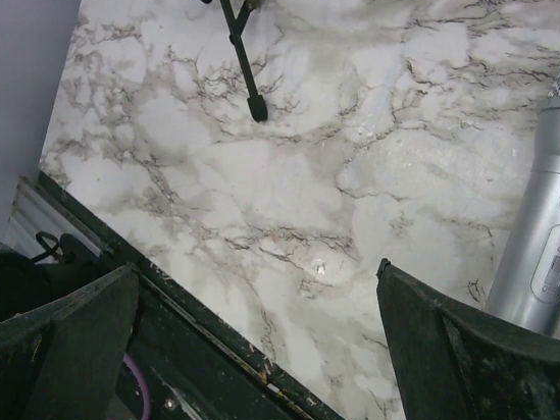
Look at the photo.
With the gripper as reference, the grey microphone at x=552, y=231 sits to the right.
The grey microphone at x=552, y=231 lies ahead of the gripper tips, along the gripper axis, by 1.4 inches.
